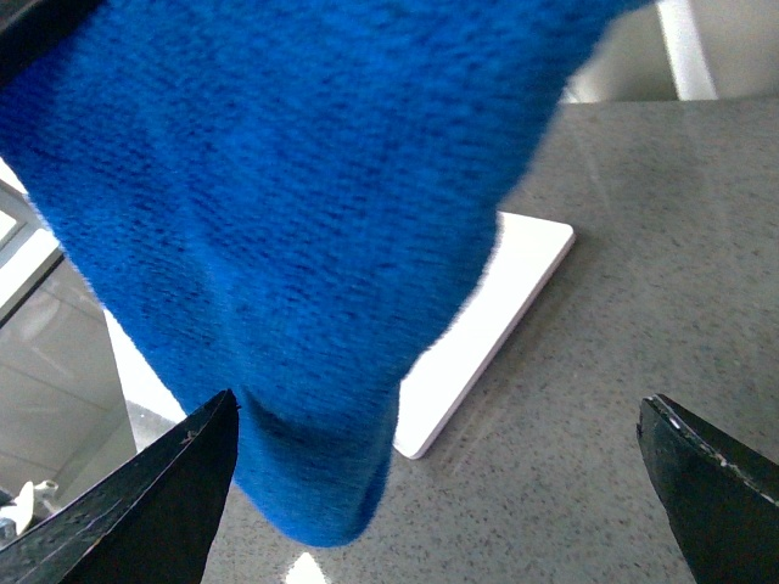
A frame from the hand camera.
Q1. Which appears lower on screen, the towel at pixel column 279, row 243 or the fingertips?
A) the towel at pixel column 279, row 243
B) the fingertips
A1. B

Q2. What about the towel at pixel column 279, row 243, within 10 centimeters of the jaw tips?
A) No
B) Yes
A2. B

